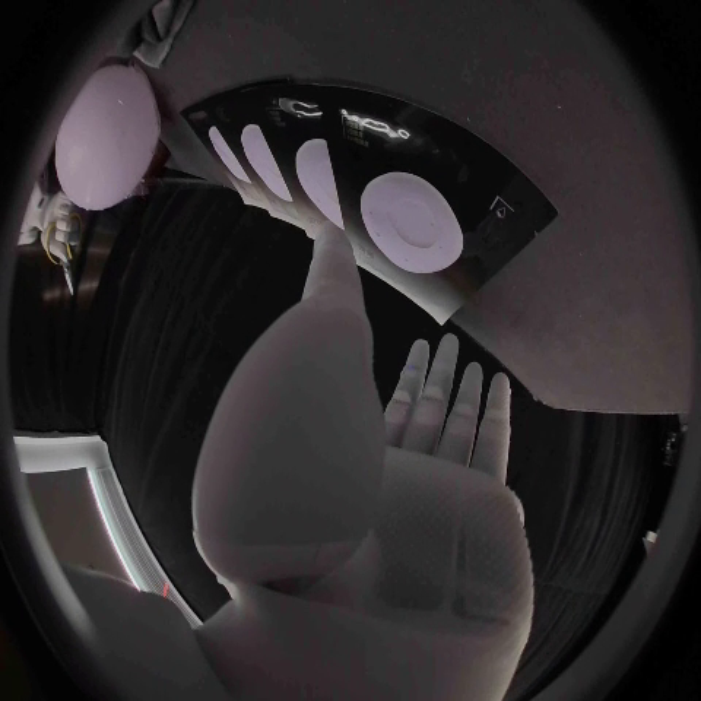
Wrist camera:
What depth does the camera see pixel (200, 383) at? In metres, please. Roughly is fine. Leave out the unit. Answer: 0.62
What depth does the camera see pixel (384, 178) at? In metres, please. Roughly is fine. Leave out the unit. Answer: 0.11
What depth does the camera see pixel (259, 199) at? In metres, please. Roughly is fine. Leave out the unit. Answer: 0.25
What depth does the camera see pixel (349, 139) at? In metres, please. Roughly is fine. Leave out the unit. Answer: 0.10
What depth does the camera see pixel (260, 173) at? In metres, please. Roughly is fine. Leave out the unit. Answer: 0.18
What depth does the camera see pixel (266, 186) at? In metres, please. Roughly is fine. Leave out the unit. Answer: 0.20
